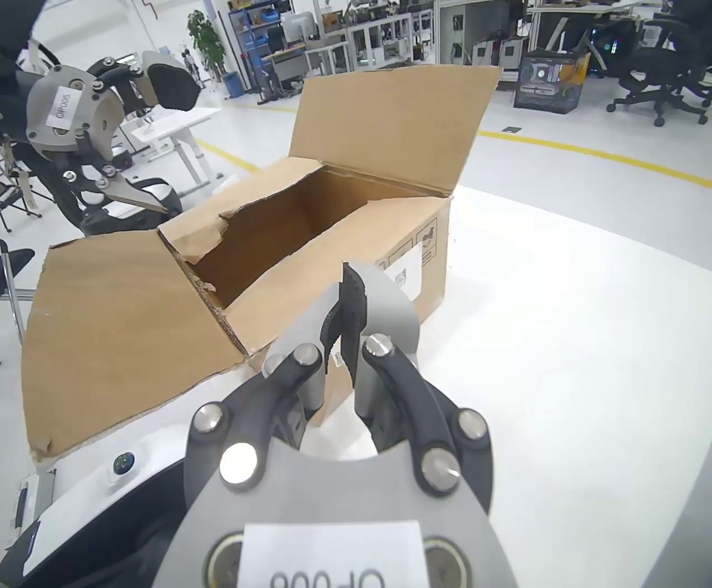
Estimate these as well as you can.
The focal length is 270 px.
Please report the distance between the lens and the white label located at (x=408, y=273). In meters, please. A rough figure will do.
0.3

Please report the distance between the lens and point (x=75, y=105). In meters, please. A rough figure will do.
0.2

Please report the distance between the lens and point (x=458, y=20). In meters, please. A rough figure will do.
2.7

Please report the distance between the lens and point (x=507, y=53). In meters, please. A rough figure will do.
2.5

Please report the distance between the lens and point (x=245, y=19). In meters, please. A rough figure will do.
4.2

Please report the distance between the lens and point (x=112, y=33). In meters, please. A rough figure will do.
4.7

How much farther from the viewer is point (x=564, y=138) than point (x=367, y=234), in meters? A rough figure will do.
1.5

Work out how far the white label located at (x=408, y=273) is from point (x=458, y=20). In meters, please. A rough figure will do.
3.9

